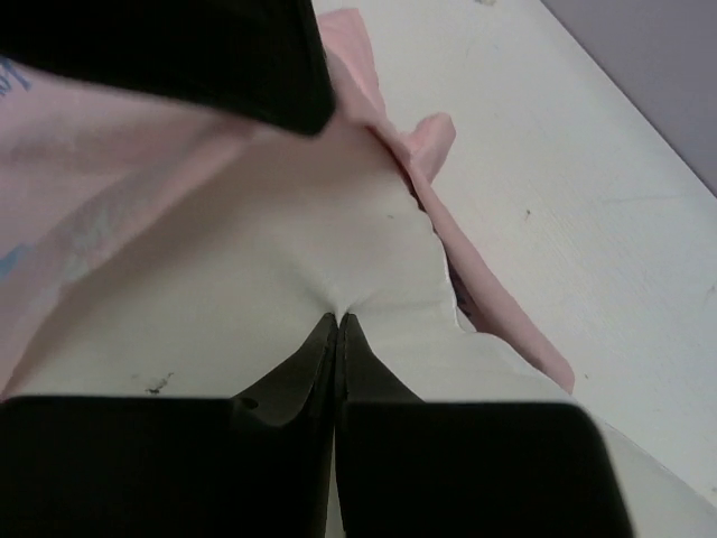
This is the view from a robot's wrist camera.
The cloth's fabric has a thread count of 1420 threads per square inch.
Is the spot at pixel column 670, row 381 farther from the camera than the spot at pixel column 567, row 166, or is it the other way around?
The spot at pixel column 567, row 166
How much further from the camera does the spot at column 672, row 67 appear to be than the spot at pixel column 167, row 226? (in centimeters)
Approx. 11.7 cm
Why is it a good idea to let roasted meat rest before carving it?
Resting lets the juices settle back into the meat, so less runs out when it is cut.
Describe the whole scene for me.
Dark gripper fingers reach in from the bottom of the view and meet at a pinched point on pale, off-white cloth. Pink cloth with some blue marks lies beside it, and another dark shape comes in from the top left. Everything rests on a plain whitish surface, with a greyish area beyond its edge at the top right.
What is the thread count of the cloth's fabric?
The cloth's fabric has a thread count of 1420 threads per square inch.
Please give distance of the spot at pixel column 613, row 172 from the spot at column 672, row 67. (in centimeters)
Approx. 10.2 cm
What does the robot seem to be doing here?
It seems to be handling or folding a piece of cloth on a flat surface.
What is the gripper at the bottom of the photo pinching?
Pale, off-white cloth
